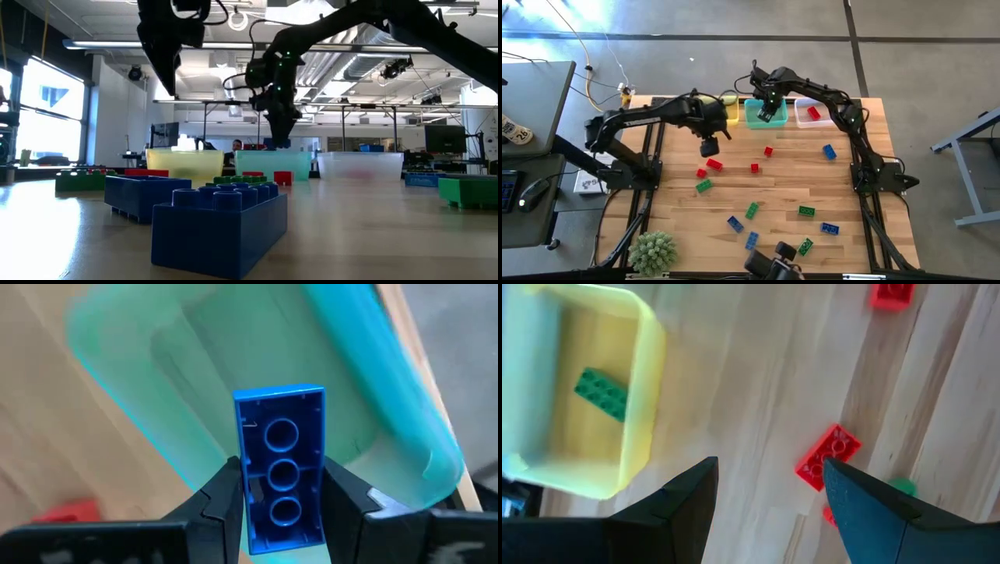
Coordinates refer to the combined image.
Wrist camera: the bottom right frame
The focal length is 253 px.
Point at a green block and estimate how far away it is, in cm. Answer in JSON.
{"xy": [601, 394], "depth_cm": 26.5}
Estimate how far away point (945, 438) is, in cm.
25.6
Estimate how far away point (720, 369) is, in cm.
27.1
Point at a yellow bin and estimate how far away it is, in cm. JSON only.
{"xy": [639, 385], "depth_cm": 22.5}
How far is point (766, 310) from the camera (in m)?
0.260
